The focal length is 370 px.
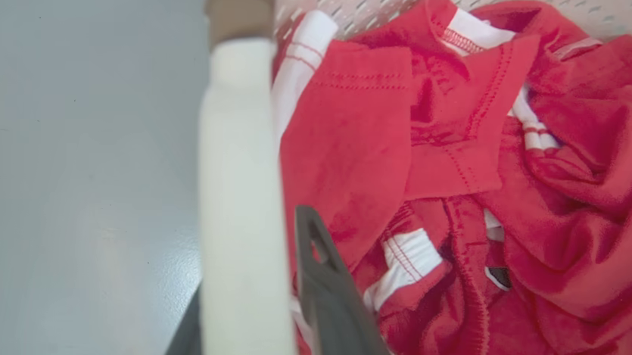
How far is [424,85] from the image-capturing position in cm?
15.8

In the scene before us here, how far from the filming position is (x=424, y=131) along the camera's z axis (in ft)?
0.530

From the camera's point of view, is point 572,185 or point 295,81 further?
point 572,185

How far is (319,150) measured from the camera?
0.132 m

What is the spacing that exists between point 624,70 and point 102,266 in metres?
0.271

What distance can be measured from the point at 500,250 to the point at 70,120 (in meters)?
0.215

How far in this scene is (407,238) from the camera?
0.481 feet

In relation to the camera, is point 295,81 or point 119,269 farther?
point 119,269

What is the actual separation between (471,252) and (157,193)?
0.485 ft

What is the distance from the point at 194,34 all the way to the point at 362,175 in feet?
0.360

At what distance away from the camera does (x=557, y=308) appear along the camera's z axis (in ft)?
0.615

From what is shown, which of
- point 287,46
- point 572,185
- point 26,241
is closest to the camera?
point 287,46

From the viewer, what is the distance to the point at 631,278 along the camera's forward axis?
0.175m

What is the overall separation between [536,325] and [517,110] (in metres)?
0.109

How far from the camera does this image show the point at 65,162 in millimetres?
154

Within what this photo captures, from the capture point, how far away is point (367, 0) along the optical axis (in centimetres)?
13.7

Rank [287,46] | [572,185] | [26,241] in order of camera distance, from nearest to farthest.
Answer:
[287,46] < [26,241] < [572,185]

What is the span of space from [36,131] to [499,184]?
205 mm

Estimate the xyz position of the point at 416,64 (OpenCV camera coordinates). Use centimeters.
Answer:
(4.0, -4.6, 15.6)

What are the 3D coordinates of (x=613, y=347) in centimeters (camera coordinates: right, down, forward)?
(14.3, 8.1, 18.2)

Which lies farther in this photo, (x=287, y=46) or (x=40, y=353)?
(x=40, y=353)

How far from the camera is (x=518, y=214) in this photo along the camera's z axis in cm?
17.8

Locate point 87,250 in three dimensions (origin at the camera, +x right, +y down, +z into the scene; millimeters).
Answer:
(-104, 33, 158)
